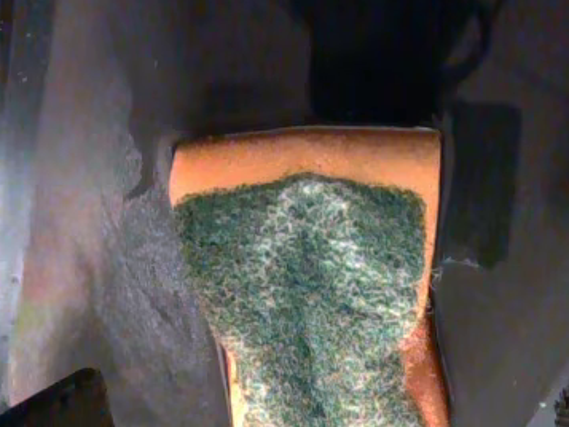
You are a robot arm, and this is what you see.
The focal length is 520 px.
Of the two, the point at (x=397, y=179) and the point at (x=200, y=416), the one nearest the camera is the point at (x=397, y=179).
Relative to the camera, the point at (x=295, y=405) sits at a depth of 112 millimetres.
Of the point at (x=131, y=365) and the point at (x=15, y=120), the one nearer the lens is the point at (x=15, y=120).
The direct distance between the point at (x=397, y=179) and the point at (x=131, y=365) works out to 97 millimetres.
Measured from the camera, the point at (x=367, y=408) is 109 millimetres away.
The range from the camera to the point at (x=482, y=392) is 136 millimetres.
